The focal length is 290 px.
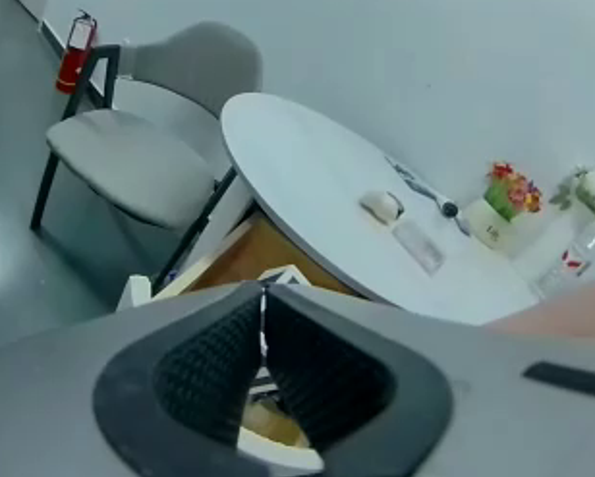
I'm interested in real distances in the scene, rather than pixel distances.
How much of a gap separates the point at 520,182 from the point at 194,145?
1.079 m

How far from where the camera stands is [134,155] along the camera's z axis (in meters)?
0.660

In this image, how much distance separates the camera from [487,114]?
2.200 feet

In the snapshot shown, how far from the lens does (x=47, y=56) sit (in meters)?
1.230

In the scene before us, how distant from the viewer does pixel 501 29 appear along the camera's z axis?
558mm

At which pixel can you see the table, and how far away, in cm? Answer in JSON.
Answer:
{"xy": [300, 167], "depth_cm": 41.0}

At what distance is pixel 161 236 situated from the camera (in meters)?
1.098

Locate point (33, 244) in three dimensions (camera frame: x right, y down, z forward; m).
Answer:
(-0.828, 0.082, 0.746)

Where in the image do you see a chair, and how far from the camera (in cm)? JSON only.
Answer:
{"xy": [153, 159], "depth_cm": 70.1}

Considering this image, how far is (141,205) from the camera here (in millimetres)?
589

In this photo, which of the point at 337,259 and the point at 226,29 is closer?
the point at 337,259

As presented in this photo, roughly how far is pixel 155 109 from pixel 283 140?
38.26 inches

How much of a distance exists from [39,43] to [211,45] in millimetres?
1769

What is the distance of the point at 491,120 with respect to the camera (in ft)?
2.212

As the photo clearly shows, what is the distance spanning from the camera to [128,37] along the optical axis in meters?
0.997

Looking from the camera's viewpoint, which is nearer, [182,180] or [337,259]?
[337,259]

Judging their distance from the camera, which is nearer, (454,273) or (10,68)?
(454,273)

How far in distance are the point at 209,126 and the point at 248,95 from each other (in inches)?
23.23

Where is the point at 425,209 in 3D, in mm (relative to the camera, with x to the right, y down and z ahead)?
(281, -52, 629)
